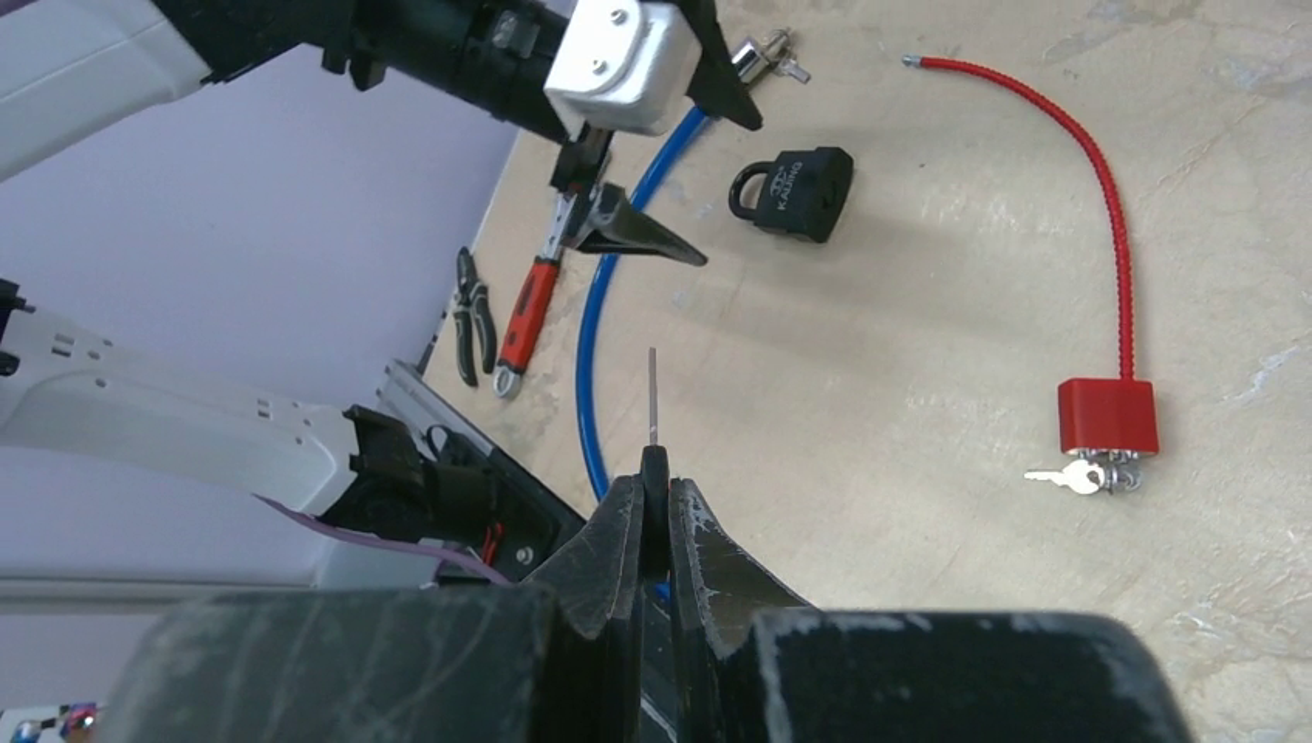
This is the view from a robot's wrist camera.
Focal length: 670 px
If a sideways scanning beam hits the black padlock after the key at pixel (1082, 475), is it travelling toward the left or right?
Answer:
left
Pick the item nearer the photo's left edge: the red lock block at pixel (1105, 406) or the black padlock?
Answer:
the black padlock
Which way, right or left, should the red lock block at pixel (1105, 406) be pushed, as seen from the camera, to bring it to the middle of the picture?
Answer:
left
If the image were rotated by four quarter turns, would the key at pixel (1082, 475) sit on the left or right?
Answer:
right
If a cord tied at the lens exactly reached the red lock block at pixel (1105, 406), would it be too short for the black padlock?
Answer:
yes
